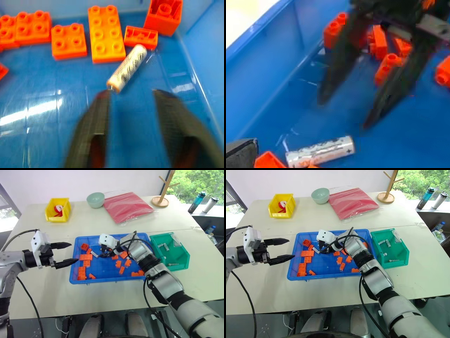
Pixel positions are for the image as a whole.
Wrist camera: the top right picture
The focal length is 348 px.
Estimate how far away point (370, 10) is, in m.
0.229
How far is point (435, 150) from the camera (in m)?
0.243
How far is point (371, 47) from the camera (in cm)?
29.9
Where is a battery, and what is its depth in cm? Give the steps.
Location: (319, 150)
Edge pixels: (287, 161), (354, 144)
Size in the image = sqrt((354 - 287)^2 + (161 - 144)^2) = 69 px
Physical size ≈ 4.6 cm
Distance from the camera = focal length * physical size / size in the image = 348 * 4.6 / 69 = 23.2 cm
